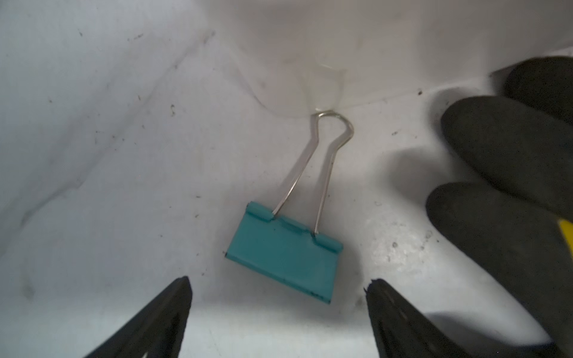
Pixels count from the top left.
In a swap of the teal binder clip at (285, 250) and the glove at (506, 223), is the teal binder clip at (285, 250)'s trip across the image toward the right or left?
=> Right.
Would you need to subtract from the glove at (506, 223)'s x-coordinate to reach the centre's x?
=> Yes.
